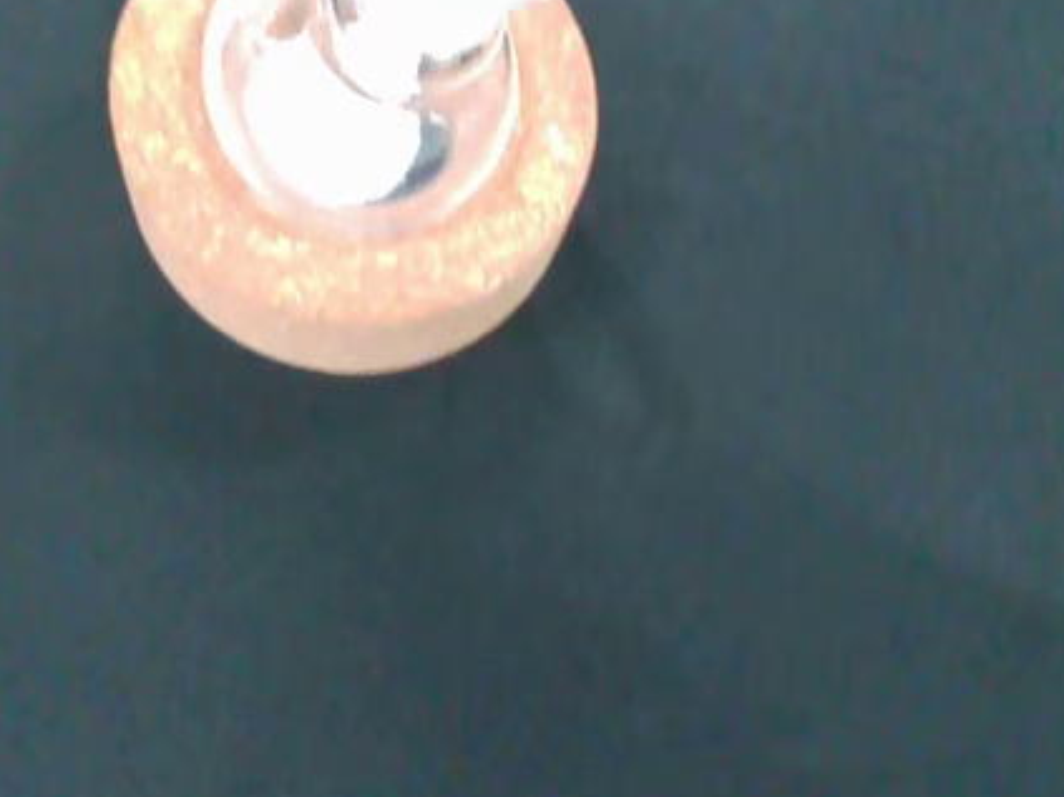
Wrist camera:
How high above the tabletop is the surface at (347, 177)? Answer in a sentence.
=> Its height is 33mm.
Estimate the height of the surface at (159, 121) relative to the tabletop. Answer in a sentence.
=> It's 30mm up.
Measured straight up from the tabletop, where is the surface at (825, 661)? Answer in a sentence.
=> Its height is 0mm.
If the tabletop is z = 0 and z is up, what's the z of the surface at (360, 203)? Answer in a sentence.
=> Its height is 31mm.
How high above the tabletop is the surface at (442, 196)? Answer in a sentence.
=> Its height is 31mm.
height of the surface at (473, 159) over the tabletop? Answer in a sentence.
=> Its height is 32mm.
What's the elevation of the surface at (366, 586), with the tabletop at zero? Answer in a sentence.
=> It's 0mm up.
